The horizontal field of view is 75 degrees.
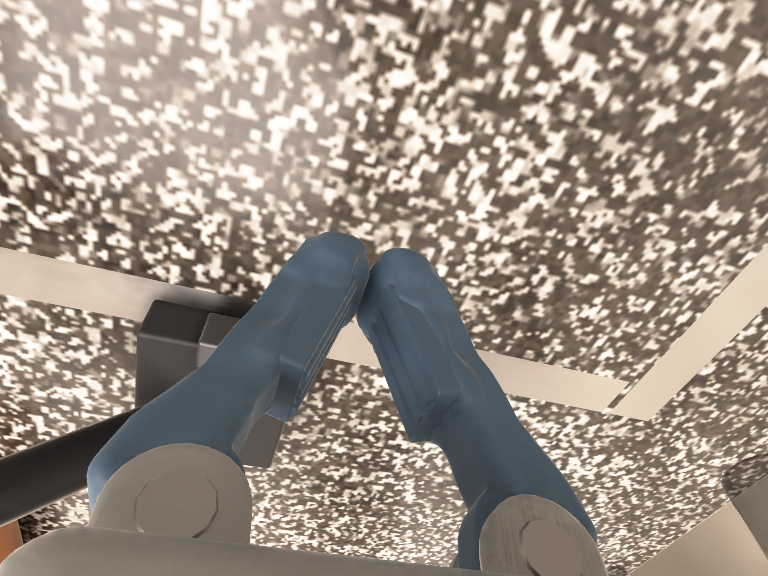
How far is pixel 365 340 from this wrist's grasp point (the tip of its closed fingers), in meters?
0.20

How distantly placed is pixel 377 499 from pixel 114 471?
402mm

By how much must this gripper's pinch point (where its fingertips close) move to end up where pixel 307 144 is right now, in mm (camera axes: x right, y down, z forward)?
(-31, -64, 112)

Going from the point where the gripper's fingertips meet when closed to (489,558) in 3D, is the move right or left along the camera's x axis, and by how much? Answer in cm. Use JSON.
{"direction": "right", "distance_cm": 1.9}

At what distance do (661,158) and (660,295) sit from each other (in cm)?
9.1

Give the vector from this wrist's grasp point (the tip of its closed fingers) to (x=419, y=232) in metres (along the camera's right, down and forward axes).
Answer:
(0.024, -0.026, 0.143)

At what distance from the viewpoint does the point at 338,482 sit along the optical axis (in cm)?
41.4

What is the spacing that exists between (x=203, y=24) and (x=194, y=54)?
0.042 ft

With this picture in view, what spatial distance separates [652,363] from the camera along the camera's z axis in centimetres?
33.6

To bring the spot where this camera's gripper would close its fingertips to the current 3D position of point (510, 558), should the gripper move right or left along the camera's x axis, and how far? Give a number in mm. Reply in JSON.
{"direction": "right", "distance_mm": 22}

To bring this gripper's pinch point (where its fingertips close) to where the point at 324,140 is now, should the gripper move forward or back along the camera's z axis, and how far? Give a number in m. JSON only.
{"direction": "forward", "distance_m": 0.111}

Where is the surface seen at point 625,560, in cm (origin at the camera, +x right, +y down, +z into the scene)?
(25.1, 28.3, 52.2)

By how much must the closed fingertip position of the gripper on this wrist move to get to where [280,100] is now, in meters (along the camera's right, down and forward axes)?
(-0.040, -0.079, 0.099)

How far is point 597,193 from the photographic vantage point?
10.05 inches

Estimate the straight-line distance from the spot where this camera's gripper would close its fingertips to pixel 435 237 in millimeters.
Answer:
151

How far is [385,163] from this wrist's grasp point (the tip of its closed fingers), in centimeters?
13.2

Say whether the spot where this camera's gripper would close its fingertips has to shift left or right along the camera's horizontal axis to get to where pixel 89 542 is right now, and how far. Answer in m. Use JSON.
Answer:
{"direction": "left", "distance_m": 0.019}

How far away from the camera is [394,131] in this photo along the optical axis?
0.23 m

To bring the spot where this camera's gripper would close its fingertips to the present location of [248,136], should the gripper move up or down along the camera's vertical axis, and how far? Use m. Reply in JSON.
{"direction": "up", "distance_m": 0.066}

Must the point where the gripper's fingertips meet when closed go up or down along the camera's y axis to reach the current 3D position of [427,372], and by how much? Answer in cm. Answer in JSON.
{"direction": "down", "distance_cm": 1.9}
